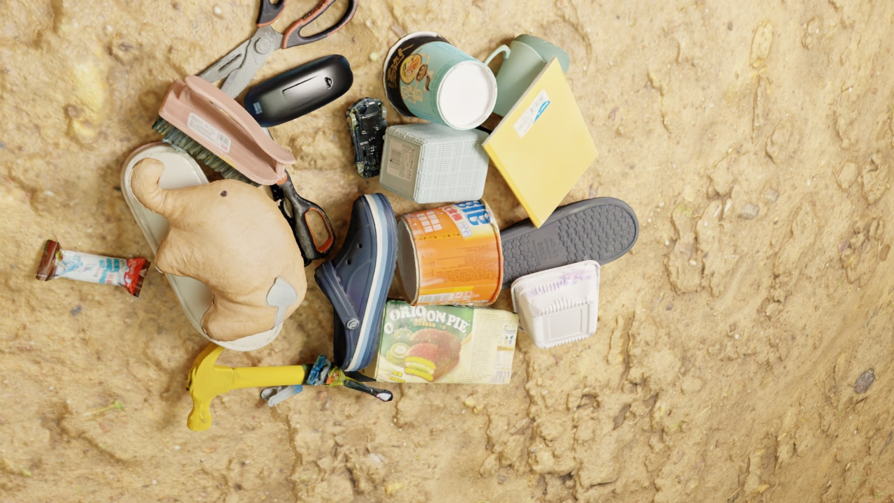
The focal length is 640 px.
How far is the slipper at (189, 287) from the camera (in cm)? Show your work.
Opposite edges: (129, 155), (272, 341)
True size across the line of sight ≈ 27.2 cm
Size in the image = √((272 - 129)² + (341 - 155)²) = 235 px
Depth = focal length × true size / size in the image = 640 × 27.2 / 235 = 74.1 cm
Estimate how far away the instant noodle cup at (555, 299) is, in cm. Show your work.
Opposite edges: (512, 300), (598, 300)
True size across the line of sight ≈ 13.5 cm
Size in the image = 598 - 512 = 86 px
Depth = focal length × true size / size in the image = 640 × 13.5 / 86 = 100.5 cm
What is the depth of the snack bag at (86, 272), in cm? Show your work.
Opposite edges: (41, 259), (144, 279)
True size across the line of sight ≈ 11.6 cm
Size in the image = √((144 - 41)² + (279 - 259)²) = 105 px
Depth = focal length × true size / size in the image = 640 × 11.6 / 105 = 70.7 cm
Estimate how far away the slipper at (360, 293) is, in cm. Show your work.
Opposite edges: (380, 193), (338, 366)
True size across the line of sight ≈ 23.0 cm
Size in the image = √((380 - 338)² + (366 - 193)²) = 178 px
Depth = focal length × true size / size in the image = 640 × 23.0 / 178 = 82.7 cm
